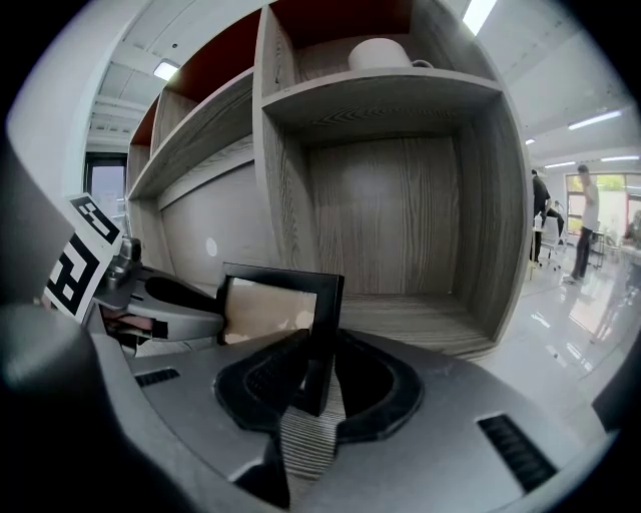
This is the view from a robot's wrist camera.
In this image, the depth of the spot at pixel (191, 241) is roughly 38.5cm.
Between the spot at pixel (190, 209) and the spot at pixel (378, 327), the lens is nearest to the spot at pixel (378, 327).
Looking at the spot at pixel (282, 296) and the spot at pixel (299, 169), what sits nearer the lens is the spot at pixel (282, 296).
The distance between the lens and the spot at pixel (327, 148) is 22.3cm.
From where the picture was taken, the spot at pixel (321, 166) is about 23.5cm away.
